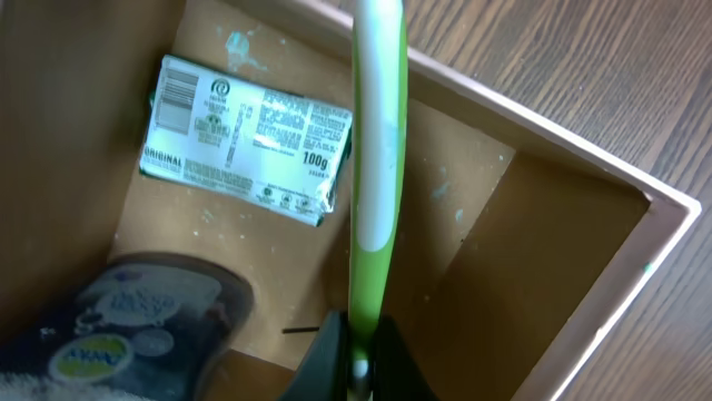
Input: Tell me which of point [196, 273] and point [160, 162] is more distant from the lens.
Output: Point [196, 273].
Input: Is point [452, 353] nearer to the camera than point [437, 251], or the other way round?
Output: Point [452, 353].
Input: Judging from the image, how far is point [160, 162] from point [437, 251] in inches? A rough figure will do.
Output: ~6 inches.
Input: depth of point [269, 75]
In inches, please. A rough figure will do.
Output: ~7 inches.
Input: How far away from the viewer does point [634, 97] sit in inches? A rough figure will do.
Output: ~7 inches.
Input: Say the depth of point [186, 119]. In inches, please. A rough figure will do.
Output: ~6 inches.
